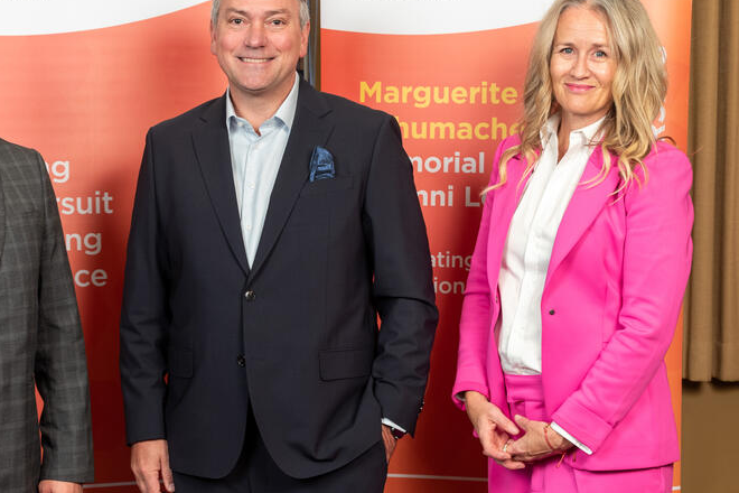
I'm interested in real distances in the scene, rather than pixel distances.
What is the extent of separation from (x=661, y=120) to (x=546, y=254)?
838mm

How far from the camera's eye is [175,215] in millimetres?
1927

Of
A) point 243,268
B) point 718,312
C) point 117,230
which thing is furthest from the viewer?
point 718,312

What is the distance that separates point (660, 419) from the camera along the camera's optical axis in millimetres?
1991

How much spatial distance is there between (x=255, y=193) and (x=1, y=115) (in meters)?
1.02

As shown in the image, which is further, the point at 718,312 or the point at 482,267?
the point at 718,312

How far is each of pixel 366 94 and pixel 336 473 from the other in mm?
1193

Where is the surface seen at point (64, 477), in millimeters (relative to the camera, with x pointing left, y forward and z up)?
(659, 1864, -499)

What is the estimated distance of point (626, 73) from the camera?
6.31 ft

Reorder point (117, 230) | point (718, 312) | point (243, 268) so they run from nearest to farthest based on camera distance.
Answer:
1. point (243, 268)
2. point (117, 230)
3. point (718, 312)

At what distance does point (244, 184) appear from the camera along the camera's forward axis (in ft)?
6.42

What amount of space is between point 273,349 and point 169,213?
391 mm

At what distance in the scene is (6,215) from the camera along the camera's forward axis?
68.0 inches

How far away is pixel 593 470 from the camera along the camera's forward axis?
75.1 inches

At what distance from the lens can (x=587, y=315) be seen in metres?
1.90

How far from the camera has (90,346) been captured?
2.60 meters

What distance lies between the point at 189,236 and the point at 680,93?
154 cm

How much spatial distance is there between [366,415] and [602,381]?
50cm

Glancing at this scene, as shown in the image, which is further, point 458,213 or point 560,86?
point 458,213

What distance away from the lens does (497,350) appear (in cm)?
204

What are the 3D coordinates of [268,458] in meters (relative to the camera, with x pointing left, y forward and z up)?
(0.22, 1.91, -0.46)

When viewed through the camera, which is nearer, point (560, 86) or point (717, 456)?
point (560, 86)

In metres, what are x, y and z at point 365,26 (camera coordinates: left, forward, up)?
(0.01, 2.59, 0.66)
